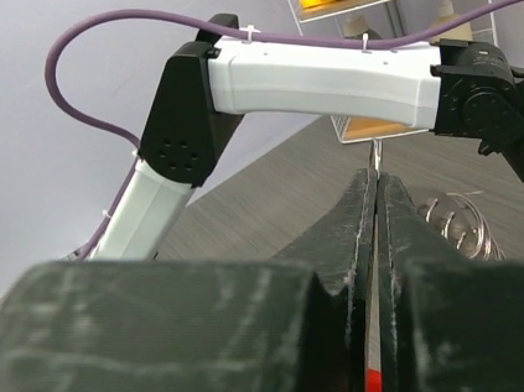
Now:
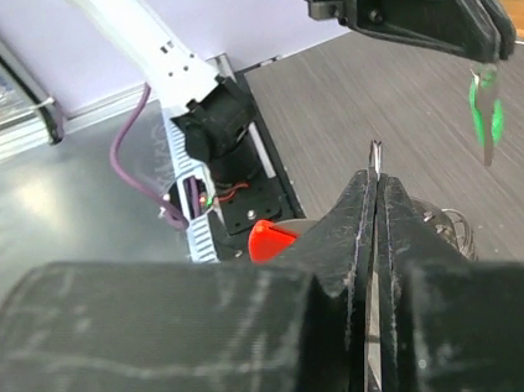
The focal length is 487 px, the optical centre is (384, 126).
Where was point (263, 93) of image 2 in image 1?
[161, 249]
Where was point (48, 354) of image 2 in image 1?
on the gripper
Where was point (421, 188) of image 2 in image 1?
hidden
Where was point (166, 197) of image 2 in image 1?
hidden
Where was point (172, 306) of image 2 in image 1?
on the gripper
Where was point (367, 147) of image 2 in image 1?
hidden
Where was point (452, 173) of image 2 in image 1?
hidden
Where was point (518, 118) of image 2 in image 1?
hidden
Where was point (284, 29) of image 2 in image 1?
hidden
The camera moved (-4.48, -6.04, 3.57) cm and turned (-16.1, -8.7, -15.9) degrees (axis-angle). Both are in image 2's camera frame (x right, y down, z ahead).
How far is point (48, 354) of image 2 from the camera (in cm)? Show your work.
In image 1: it moves with the camera, so can't triangulate
Depth: about 3.0 cm
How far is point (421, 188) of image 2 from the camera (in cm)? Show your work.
In image 1: hidden, so can't triangulate
Depth: about 60.1 cm
